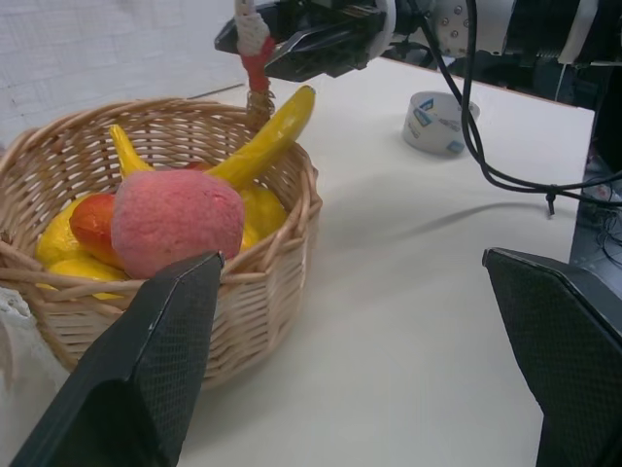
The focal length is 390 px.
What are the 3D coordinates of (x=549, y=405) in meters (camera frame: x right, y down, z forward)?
(0.047, 0.034, 0.074)

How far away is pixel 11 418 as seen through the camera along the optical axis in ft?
0.707

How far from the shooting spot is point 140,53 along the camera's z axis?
17.91 inches

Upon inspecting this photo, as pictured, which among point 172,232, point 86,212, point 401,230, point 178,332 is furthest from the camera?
point 401,230

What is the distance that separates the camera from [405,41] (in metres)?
0.271

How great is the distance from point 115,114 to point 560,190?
0.429 metres

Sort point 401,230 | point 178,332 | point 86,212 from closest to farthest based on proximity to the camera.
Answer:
1. point 178,332
2. point 86,212
3. point 401,230

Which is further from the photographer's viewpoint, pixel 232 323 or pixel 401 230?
pixel 401 230

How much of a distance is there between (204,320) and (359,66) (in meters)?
0.217

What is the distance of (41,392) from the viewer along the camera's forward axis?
22.7cm

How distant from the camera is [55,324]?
0.173m

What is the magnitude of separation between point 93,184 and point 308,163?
0.163 m

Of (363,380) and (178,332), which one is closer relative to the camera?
(178,332)

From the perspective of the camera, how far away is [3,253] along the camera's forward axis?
0.163m

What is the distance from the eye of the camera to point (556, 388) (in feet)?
0.236

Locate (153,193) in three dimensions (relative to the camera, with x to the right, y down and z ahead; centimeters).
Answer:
(-7.2, -1.9, 17.4)

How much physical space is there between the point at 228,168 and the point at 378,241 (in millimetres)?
155

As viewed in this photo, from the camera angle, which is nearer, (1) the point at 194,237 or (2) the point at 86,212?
(1) the point at 194,237

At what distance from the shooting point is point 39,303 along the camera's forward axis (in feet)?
0.534

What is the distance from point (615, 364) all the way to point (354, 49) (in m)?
0.222

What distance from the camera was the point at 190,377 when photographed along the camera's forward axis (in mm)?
75

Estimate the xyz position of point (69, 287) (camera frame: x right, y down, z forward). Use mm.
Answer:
(-104, 23, 163)

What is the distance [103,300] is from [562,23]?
0.329 m
